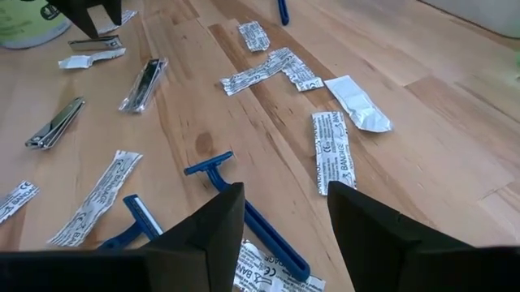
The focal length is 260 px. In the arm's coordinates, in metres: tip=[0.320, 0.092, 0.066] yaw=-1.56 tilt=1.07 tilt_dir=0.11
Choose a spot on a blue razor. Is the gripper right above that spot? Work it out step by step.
Blue razor: at (296, 266)
Spot straight below the gripper: (303, 253)
Gap right in the image ~ -0.004 m
Gap up in the image ~ -0.010 m
Image right, in the arm's axes = (cos(yaw), sin(yaw)) = (cos(-1.56), sin(-1.56)) = (0.011, -1.000)
Image up, in the arm's axes = (-sin(yaw), cos(yaw)) = (1.000, 0.011)
Move = gap right * image right + gap up * image up = -0.004 * (0.011, -1.000) + (-0.010) * (1.000, 0.011) = (-0.010, 0.004) m
Target = tip + move = (0.320, 0.092) + (-0.010, 0.004) = (0.310, 0.096) m
Distance to move = sqrt((-0.010)**2 + 0.004**2) = 0.011 m
Lined up (within 0.02 m)? 0.011 < 0.02, so yes
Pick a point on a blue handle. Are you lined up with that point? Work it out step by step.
Blue handle: at (286, 23)
Spot straight below the gripper: (303, 253)
Gap right in the image ~ 0.005 m, ignoring height (the point only appears left of the landing spot because of the viewpoint)
Gap up in the image ~ 0.308 m
Image right, in the arm's axes = (cos(yaw), sin(yaw)) = (cos(-1.56), sin(-1.56)) = (0.011, -1.000)
Image up, in the arm's axes = (-sin(yaw), cos(yaw)) = (1.000, 0.011)
Move = gap right * image right + gap up * image up = 0.005 * (0.011, -1.000) + 0.308 * (1.000, 0.011) = (0.308, -0.002) m
Target = tip + move = (0.320, 0.092) + (0.308, -0.002) = (0.628, 0.090) m
Distance to move = sqrt(0.308**2 + (-0.002)**2) = 0.308 m
Lined up (within 0.02 m)? 0.308 >= 0.02, so no
